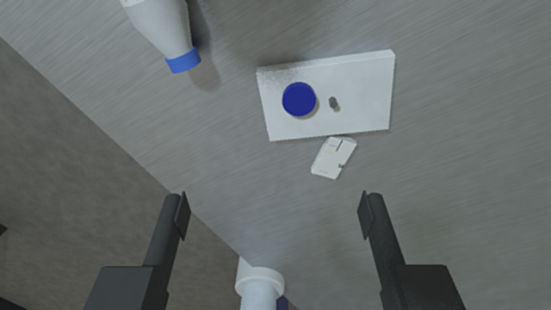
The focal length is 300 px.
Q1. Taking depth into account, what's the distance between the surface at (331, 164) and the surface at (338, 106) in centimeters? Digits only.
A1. 8.3

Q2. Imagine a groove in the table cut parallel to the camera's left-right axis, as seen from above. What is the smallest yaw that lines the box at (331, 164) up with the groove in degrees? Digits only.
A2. 72

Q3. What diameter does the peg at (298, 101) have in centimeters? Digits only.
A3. 3.4

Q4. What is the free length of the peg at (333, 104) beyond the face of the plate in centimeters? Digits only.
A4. 1.1

